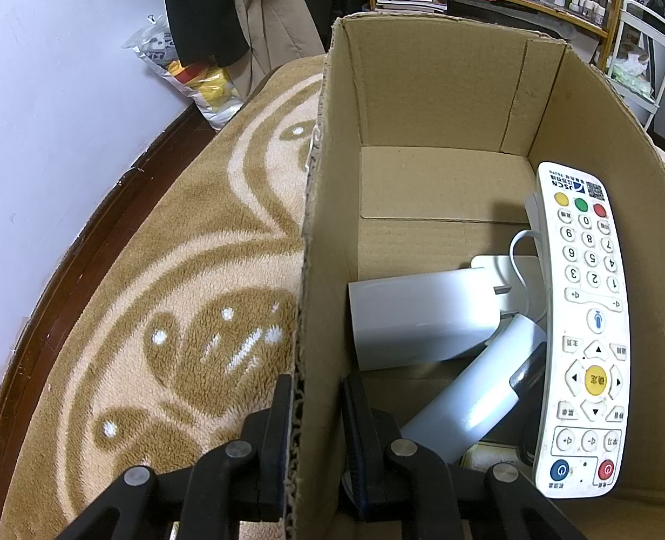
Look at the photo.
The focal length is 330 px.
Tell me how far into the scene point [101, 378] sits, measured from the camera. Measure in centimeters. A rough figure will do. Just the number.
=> 19
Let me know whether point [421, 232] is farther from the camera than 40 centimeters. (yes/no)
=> No.
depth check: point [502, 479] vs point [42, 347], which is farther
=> point [42, 347]
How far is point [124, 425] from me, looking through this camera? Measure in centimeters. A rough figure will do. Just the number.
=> 17
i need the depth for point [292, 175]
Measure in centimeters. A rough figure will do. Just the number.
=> 26
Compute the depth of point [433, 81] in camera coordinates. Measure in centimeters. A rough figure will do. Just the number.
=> 18
